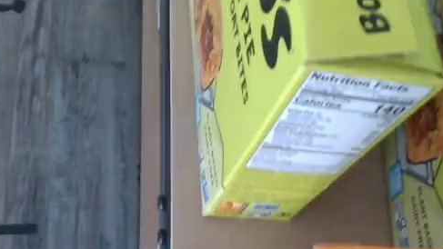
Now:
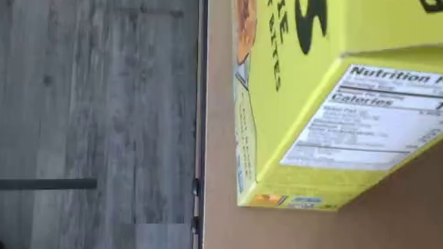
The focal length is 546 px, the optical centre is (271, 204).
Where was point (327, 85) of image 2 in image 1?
[291, 90]
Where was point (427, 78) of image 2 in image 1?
[368, 83]
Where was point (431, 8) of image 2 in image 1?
[370, 30]
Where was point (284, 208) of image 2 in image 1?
[244, 217]
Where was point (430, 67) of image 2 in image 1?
[371, 74]
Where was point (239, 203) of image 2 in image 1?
[204, 212]
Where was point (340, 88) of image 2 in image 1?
[302, 92]
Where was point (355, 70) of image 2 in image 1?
[314, 75]
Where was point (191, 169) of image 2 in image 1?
[135, 212]
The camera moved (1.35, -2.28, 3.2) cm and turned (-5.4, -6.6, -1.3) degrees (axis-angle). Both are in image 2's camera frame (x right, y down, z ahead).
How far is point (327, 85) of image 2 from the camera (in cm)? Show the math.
Match in image 1: (291, 90)
Lens distortion: small
Corrected for the turn = (291, 90) rotated by (5.4, 6.6, 1.3) degrees = (359, 35)
Parallax in y = 35 − 85 = -50 px
Pixels from centre = 35 − 204 = -169 px
Depth = (focal length × move down − pixels from centre × move ahead) ÷ parallax = (546 × (-2.28) − (-169) × 3.2) ÷ (-50) = (-1244.88 − (-540.8)) ÷ (-50) = -704.08 ÷ (-50) = 14.1 cm
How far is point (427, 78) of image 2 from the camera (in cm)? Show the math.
Match in image 1: (368, 83)
Lens distortion: small
Corrected for the turn = (368, 83) rotated by (5.4, 6.6, 1.3) degrees = (442, 26)
Parallax in y = 26 − 78 = -52 px
Pixels from centre = 26 − 204 = -178 px
Depth = (focal length × move down − pixels from centre × move ahead) ÷ parallax = (546 × (-2.28) − (-178) × 3.2) ÷ (-52) = (-1244.88 − (-569.6)) ÷ (-52) = -675.28 ÷ (-52) = 13.0 cm
